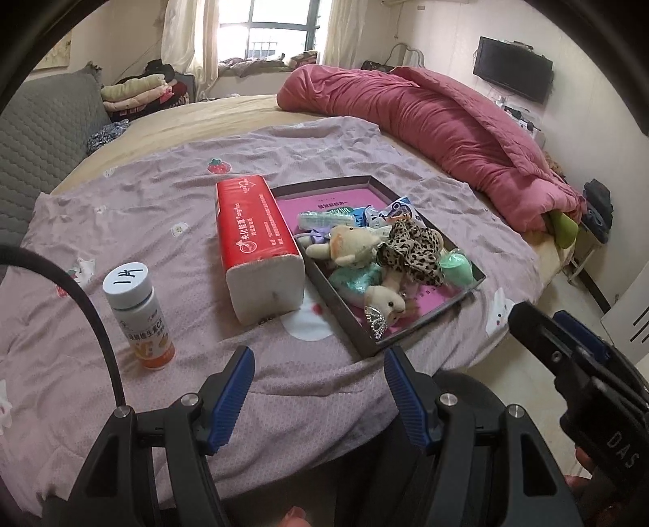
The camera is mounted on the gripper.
> Am I right that the spot at pixel (x=485, y=251) is closer to the camera than the spot at pixel (x=247, y=416), or not?
(A) No (B) Yes
A
> Say which is more distant from the camera: the spot at pixel (x=408, y=385) or the spot at pixel (x=327, y=144).
(A) the spot at pixel (x=408, y=385) (B) the spot at pixel (x=327, y=144)
B
> What's the range from the camera to the spot at pixel (x=145, y=326)?
(A) 182 millimeters (B) 362 millimeters
A
